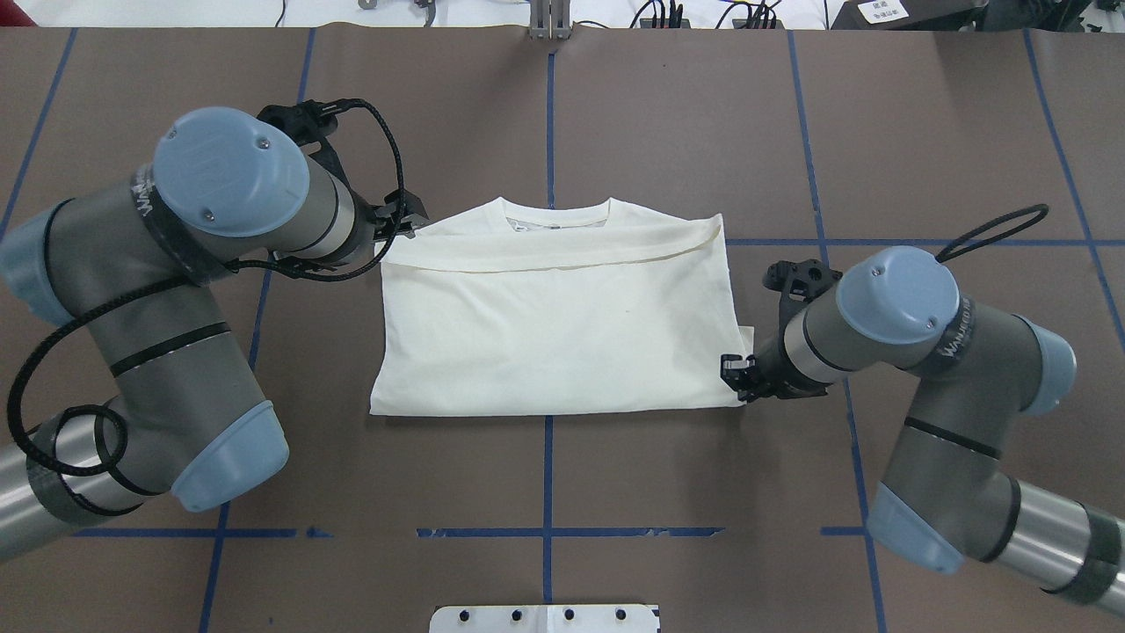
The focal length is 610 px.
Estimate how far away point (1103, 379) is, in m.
0.832
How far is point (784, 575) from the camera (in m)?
0.740
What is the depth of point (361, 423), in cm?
80.0
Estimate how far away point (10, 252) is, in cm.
37.7
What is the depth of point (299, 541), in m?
0.751
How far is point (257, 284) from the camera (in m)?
0.867
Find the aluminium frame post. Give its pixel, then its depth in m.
(550, 19), 0.992 m
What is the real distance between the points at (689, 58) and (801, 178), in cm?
28.1
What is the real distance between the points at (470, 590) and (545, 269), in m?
0.424
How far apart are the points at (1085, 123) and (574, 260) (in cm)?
85.4
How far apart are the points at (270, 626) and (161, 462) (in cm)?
42.4
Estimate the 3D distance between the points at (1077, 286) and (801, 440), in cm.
48.8
